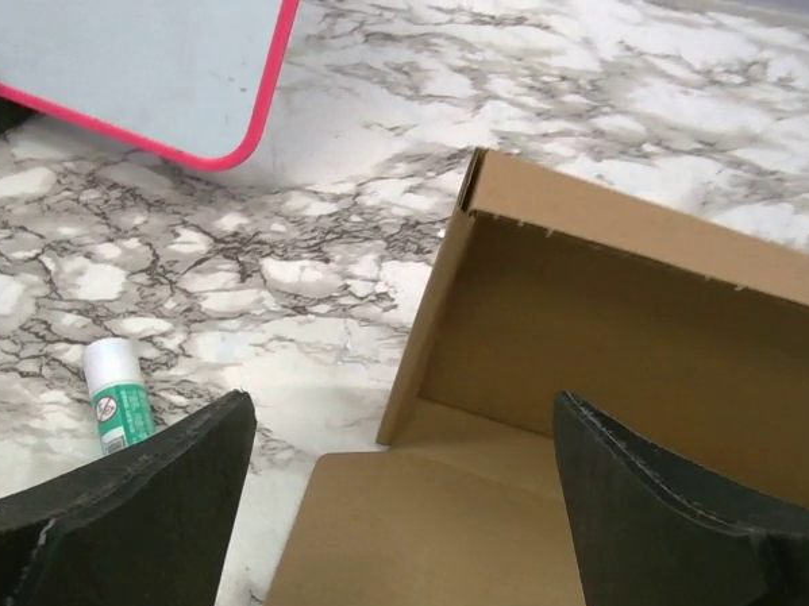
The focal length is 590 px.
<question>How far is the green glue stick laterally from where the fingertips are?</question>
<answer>4.3in left.</answer>
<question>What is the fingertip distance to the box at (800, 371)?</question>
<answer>About 5.5in.</answer>
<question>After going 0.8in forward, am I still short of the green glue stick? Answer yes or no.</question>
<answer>Yes.</answer>
